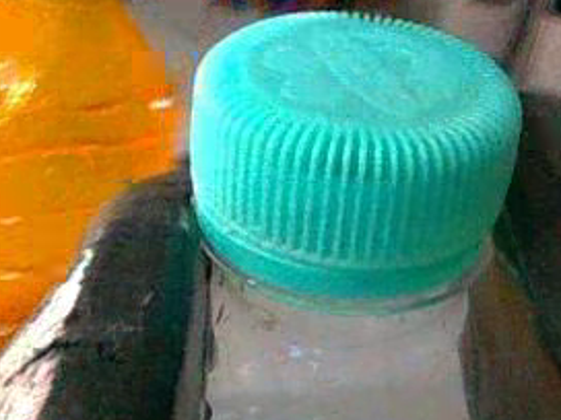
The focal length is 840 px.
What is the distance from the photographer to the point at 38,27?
0.175 meters

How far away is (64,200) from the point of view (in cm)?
18.6

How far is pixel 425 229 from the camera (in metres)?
0.069

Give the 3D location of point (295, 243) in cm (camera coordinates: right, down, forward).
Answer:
(0.1, 0.3, 7.0)

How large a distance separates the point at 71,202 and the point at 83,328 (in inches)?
5.05

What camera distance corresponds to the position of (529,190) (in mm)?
75

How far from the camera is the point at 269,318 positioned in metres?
0.079

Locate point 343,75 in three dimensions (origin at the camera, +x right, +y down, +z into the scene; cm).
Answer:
(0.6, -1.2, 7.5)

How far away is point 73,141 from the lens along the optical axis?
17.9 centimetres

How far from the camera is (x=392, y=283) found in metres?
0.072

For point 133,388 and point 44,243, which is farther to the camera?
point 44,243

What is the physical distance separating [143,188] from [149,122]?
112 mm

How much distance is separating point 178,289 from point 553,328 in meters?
0.029

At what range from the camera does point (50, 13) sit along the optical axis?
175 mm

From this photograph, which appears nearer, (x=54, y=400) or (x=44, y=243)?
(x=54, y=400)

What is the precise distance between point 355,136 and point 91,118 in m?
0.123

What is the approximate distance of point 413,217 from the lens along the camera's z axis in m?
0.067

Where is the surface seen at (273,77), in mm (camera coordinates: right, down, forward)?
(-1, -12, 75)
